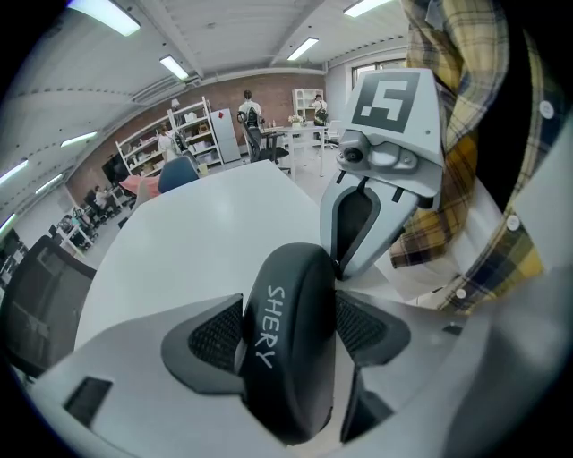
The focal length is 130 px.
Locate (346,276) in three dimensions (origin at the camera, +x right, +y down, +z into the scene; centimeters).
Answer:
(5.6, 4.9, 12.4)

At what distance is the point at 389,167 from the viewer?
9.4cm

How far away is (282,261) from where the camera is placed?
10.7cm

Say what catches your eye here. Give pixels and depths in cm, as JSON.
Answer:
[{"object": "case", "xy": [289, 312], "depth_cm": 8.6}]

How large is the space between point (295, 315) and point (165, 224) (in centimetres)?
37.4

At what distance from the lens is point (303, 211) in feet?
0.84

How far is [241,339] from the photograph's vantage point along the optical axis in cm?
9.2

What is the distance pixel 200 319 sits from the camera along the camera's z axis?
2.35 inches

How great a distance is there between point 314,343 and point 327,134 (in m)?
4.30

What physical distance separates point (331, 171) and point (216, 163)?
331.6 centimetres

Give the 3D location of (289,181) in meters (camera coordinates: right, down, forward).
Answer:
(0.002, -0.125, 0.356)

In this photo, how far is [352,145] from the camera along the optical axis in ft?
0.34

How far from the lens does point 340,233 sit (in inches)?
5.67

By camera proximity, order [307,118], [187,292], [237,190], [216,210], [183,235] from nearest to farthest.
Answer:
[187,292] < [183,235] < [216,210] < [237,190] < [307,118]

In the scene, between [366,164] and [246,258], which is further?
[246,258]

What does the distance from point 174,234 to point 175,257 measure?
0.240ft

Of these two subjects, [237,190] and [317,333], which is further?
[237,190]

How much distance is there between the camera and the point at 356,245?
0.12 metres
